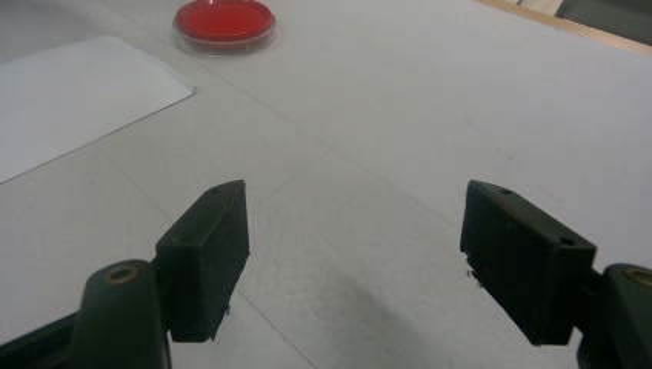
depth to the surface at (257, 169) - 7.0 in
the surface at (262, 251) range from camera - 5.8 in
range to the surface at (509, 177) - 7.4 in
the surface at (68, 106) camera distance - 7.9 in
d(the surface at (68, 106), the surface at (262, 251)) - 6.2 in
3D distance between the surface at (509, 177) and the surface at (426, 262) - 3.2 in
the surface at (426, 262) range from camera - 5.8 in
deeper object, the surface at (105, 240) vs the surface at (566, 206) - the surface at (566, 206)
